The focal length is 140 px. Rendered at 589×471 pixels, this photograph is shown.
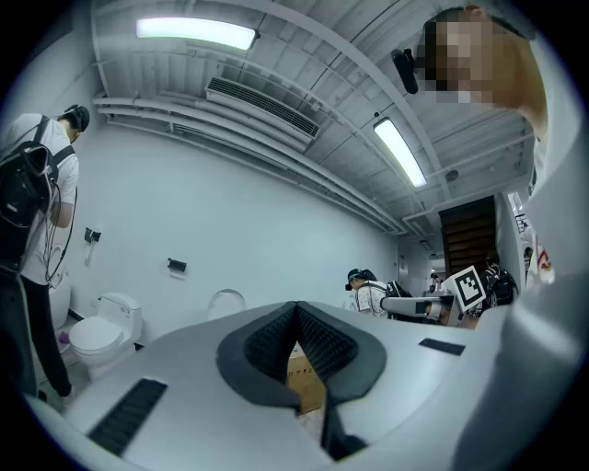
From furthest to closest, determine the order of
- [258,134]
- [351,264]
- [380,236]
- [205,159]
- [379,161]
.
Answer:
[380,236] > [351,264] > [379,161] > [205,159] > [258,134]

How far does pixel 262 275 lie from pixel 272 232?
0.536 m

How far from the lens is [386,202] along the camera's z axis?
2.594 meters

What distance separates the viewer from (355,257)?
2.360 meters

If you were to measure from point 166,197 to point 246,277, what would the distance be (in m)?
1.257

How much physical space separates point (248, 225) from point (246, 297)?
807mm

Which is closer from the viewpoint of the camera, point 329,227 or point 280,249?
point 280,249

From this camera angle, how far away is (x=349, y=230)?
2426 mm

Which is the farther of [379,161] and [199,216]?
[379,161]

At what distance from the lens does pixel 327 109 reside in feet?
3.955

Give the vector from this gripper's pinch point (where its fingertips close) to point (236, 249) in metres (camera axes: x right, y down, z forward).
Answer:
(-0.628, 0.112, 1.345)

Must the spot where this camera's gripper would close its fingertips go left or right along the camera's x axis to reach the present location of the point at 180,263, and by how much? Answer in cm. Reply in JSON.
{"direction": "left", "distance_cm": 109.1}

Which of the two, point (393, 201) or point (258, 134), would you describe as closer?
point (258, 134)

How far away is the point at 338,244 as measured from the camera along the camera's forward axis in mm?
2210

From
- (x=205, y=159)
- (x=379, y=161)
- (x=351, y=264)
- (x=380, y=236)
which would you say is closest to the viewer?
(x=205, y=159)

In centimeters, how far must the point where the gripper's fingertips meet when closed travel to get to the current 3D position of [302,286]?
174.1

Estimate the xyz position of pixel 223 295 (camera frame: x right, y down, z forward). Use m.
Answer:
(-0.627, 0.545, 1.104)

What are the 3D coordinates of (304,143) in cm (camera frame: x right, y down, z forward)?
(12.6, -110.2, 148.8)

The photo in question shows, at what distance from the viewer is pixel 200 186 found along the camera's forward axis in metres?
1.377

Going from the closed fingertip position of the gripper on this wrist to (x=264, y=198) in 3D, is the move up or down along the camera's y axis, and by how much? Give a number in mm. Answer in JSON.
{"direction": "up", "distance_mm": 528}

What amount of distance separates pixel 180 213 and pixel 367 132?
2.352m

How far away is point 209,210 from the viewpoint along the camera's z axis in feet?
4.553

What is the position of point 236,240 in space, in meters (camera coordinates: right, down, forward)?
(-0.637, 0.065, 1.471)

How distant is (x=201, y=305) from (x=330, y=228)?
202.8 centimetres

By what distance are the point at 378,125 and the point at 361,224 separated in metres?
1.964

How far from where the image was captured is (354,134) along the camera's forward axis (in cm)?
143.8

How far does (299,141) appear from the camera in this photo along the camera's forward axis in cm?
146.5
